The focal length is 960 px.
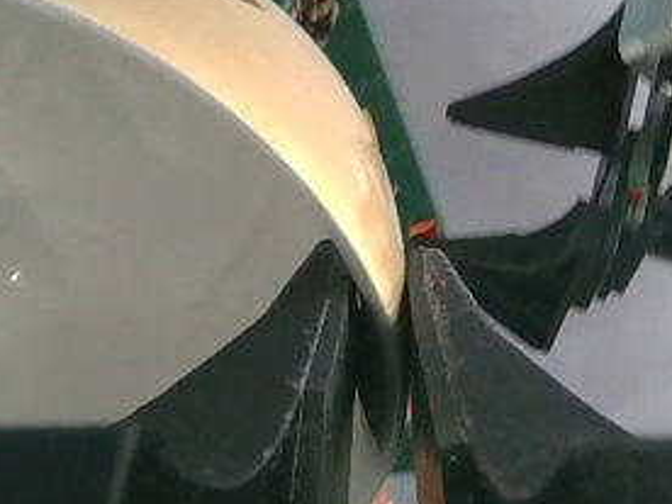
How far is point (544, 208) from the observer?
75.8cm

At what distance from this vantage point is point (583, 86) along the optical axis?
42.3 cm

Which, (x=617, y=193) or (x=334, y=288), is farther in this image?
(x=617, y=193)

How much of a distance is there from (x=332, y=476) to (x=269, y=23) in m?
0.06

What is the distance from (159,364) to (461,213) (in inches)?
23.99

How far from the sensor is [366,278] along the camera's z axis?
12.3 centimetres

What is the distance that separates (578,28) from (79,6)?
0.60m

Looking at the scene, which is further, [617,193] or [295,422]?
[617,193]

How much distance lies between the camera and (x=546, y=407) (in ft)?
0.28

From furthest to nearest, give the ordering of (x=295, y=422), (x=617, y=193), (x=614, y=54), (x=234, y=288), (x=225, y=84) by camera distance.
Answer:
(x=614, y=54)
(x=617, y=193)
(x=234, y=288)
(x=225, y=84)
(x=295, y=422)

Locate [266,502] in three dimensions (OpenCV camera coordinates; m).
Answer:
(-0.004, 0.015, 0.059)

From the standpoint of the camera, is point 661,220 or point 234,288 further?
point 661,220

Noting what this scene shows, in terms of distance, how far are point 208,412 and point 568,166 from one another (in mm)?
680

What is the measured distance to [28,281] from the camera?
0.568 feet

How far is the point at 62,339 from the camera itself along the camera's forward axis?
176mm

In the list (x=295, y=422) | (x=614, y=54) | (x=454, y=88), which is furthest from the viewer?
(x=454, y=88)

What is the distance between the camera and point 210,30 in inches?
4.58

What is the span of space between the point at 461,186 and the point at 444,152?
0.03 metres

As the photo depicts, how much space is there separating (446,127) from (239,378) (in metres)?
0.65

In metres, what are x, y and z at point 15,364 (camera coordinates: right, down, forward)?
(-0.056, 0.019, 0.174)

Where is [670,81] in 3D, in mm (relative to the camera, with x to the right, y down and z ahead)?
(114, -58, 315)

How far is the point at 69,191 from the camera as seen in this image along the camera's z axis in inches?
6.50

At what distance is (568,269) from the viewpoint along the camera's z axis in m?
0.36
